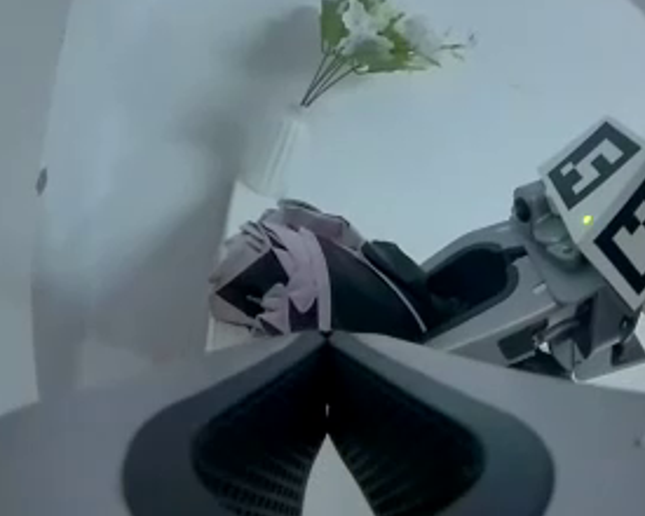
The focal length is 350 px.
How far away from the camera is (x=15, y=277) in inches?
13.00

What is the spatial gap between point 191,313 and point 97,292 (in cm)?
16.4

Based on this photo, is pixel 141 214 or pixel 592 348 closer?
pixel 592 348

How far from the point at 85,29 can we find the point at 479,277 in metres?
0.407

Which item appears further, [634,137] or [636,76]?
[636,76]

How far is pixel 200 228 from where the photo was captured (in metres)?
0.531

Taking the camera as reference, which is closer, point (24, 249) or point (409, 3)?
point (24, 249)

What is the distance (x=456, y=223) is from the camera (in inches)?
24.20

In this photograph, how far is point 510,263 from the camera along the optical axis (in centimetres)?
21.8

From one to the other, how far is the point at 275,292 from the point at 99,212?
42.7cm

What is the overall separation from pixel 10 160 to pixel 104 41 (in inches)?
6.29

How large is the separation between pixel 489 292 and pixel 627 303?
0.333 feet

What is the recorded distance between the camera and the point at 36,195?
0.957 ft

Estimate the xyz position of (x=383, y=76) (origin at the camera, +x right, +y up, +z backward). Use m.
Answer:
(0.090, 0.258, -0.458)

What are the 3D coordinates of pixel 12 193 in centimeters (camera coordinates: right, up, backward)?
(-31.0, 4.5, -28.5)

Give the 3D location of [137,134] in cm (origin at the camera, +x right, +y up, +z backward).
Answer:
(-26.4, 16.2, -44.2)

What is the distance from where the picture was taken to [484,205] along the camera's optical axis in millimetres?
607

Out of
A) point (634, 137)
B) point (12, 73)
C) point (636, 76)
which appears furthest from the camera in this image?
point (636, 76)

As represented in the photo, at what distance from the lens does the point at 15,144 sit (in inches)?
10.23

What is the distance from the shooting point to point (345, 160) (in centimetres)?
51.6

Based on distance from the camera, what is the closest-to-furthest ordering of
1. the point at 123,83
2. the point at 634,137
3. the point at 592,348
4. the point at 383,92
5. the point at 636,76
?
1. the point at 634,137
2. the point at 592,348
3. the point at 123,83
4. the point at 383,92
5. the point at 636,76

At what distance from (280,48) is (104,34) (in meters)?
0.226

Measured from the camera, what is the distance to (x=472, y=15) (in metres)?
0.426
